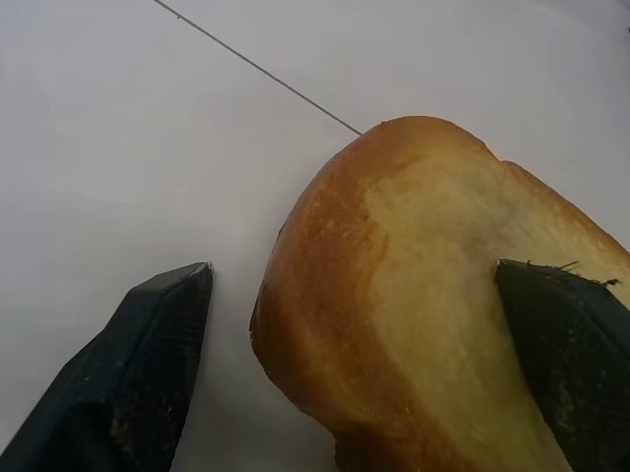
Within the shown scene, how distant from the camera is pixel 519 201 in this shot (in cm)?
12.7

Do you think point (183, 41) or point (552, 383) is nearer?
point (552, 383)

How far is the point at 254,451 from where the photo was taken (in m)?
0.088

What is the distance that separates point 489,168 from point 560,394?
0.075 m

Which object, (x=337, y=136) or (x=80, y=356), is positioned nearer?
(x=80, y=356)

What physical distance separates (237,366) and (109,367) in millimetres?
41

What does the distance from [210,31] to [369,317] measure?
0.440 feet

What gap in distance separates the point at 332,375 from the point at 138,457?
0.034 metres

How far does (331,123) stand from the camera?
6.34 inches

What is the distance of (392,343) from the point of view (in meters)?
0.083

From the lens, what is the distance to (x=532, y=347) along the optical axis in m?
0.082

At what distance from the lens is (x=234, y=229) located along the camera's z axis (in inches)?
4.62

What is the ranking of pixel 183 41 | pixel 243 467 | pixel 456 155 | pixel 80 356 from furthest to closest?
pixel 183 41, pixel 456 155, pixel 243 467, pixel 80 356

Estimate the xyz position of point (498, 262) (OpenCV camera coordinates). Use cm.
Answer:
(4.7, 0.7, 10.4)

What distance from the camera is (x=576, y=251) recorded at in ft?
0.419

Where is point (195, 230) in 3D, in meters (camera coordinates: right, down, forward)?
(-0.032, -0.002, 0.113)

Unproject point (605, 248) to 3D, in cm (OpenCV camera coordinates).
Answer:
(9.5, 0.4, 13.2)

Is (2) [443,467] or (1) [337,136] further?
(1) [337,136]

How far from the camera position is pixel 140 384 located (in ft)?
0.201

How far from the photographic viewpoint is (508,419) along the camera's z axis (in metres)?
0.086

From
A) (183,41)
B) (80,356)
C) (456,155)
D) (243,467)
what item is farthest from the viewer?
(183,41)

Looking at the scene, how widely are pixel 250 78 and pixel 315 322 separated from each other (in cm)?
11.0

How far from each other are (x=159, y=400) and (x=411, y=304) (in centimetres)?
5.3
